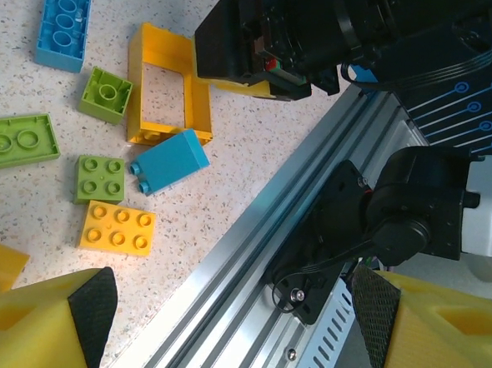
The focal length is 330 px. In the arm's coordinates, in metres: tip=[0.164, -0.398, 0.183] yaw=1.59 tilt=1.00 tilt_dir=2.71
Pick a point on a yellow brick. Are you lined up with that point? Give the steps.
Yellow brick: pixel (117, 227)
Spot straight below the gripper: (98, 291)
Offset right in the image ~ 0.002 m
Offset up in the image ~ 0.042 m
Image right, in the arm's axes = (cos(yaw), sin(yaw)) = (cos(1.59), sin(1.59)) = (-0.019, 1.000)
Image up, in the arm's axes = (-sin(yaw), cos(yaw)) = (-1.000, -0.019)
Move = offset right * image right + offset up * image up = 0.002 * (-0.019, 1.000) + 0.042 * (-1.000, -0.019) = (-0.042, 0.001) m
Goal = tip + move = (0.164, -0.398) + (-0.042, 0.001) = (0.122, -0.397) m
Distance to move = sqrt((-0.042)**2 + 0.001**2) = 0.042 m
Lined up (within 0.02 m)? 0.042 >= 0.02, so no
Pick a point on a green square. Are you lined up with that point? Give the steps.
Green square: pixel (101, 177)
Spot straight below the gripper: (98, 291)
Offset right in the image ~ -0.015 m
Offset up in the image ~ 0.075 m
Image right, in the arm's axes = (cos(yaw), sin(yaw)) = (cos(1.59), sin(1.59)) = (-0.019, 1.000)
Image up, in the arm's axes = (-sin(yaw), cos(yaw)) = (-1.000, -0.019)
Move = offset right * image right + offset up * image up = -0.015 * (-0.019, 1.000) + 0.075 * (-1.000, -0.019) = (-0.075, -0.016) m
Goal = tip + move = (0.164, -0.398) + (-0.075, -0.016) = (0.089, -0.414) m
Distance to move = sqrt((-0.075)**2 + (-0.016)**2) = 0.077 m
Lined up (within 0.02 m)? 0.077 >= 0.02, so no
